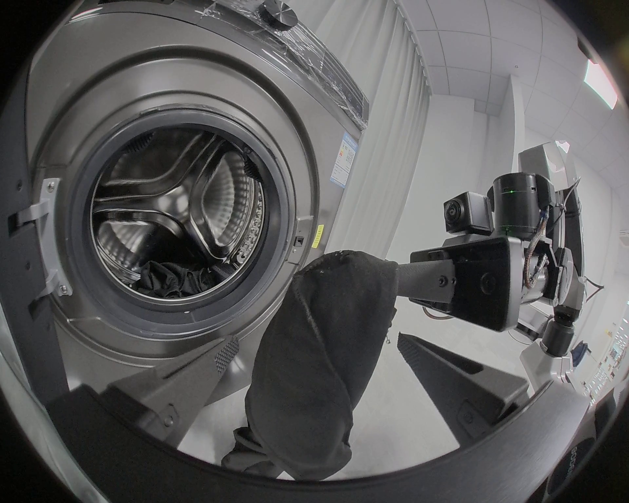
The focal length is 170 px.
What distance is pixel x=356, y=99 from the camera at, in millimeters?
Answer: 274 mm
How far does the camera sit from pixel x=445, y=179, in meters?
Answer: 1.884 m
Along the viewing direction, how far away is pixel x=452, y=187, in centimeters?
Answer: 184.1 cm
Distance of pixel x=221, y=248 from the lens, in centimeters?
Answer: 52.5 cm
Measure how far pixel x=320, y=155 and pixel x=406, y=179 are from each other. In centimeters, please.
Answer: 217.6 cm
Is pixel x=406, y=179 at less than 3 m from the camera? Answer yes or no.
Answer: yes
